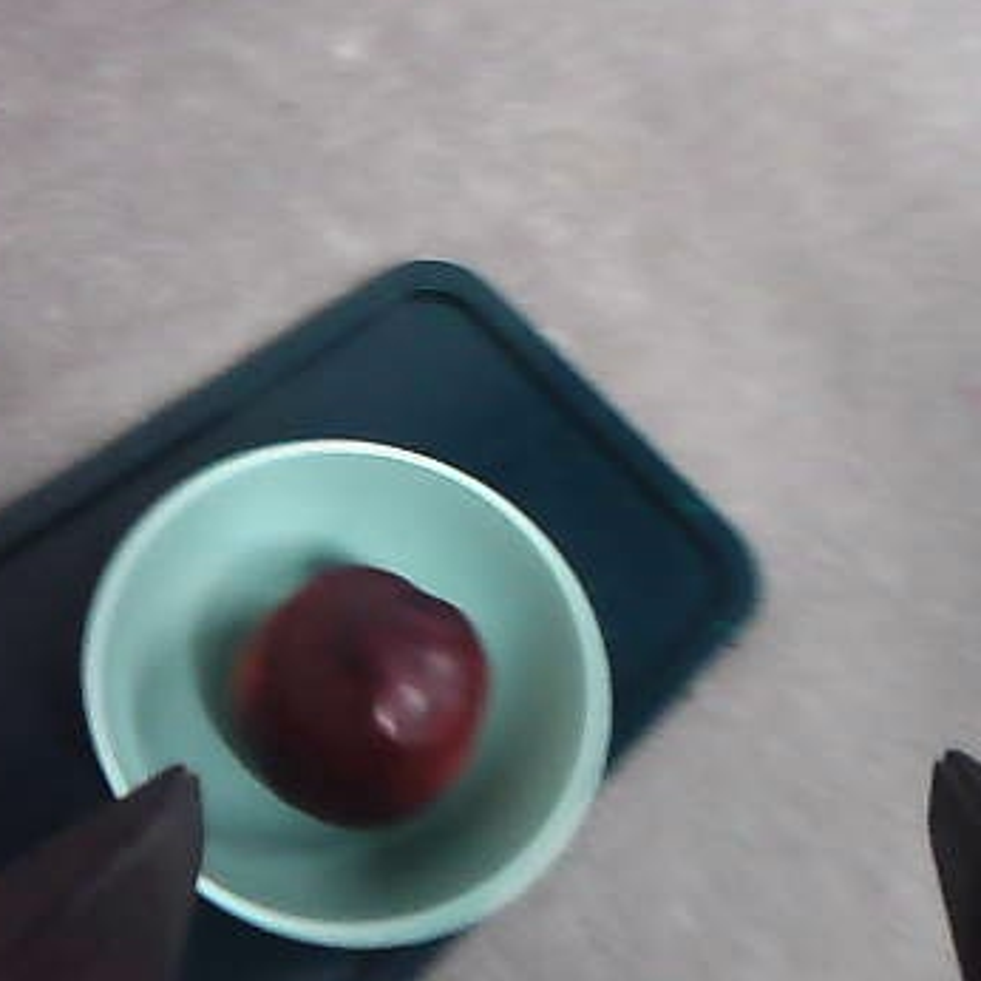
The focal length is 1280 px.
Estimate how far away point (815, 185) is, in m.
0.523
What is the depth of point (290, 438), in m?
0.392
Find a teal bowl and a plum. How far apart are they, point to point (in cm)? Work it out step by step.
Teal bowl: at (523, 545), depth: about 34.0 cm
Plum: at (364, 696), depth: about 30.3 cm
Gap in the image plane: about 4.9 cm
Depth gap = 34.0 - 30.3 = 3.7 cm
Total distance = sqrt(gap in the image plane^2 + depth gap^2) = sqrt(4.9^2 + 3.7^2) = 6.1 cm
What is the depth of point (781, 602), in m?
0.422
